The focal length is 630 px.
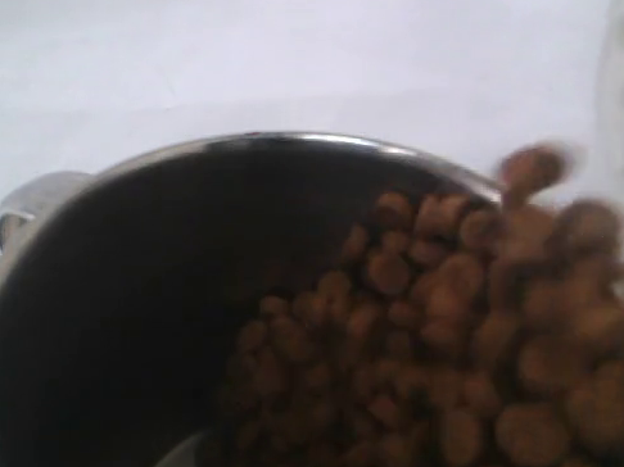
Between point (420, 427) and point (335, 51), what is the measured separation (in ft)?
0.743

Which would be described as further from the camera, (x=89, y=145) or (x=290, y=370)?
(x=89, y=145)

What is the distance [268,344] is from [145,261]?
2.5 centimetres

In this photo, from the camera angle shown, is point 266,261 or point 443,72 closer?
point 266,261

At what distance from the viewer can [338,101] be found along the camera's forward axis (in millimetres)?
286

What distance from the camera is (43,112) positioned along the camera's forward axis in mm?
265

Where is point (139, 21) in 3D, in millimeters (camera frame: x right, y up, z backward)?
(-73, 90, -267)

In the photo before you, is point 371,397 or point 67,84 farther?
point 67,84

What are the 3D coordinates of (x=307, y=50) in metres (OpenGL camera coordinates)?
(-0.002, 0.081, -0.280)

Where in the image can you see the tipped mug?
(87, 332)

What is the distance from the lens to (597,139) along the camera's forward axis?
30.7 cm

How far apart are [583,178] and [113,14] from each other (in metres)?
0.228

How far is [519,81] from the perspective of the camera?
0.298m

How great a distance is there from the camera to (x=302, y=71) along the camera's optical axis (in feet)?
0.922

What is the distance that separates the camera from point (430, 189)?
0.105 m

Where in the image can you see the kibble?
[448,371]

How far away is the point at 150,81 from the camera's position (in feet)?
0.890

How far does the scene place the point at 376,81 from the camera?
28.7 centimetres

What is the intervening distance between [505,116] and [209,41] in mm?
140
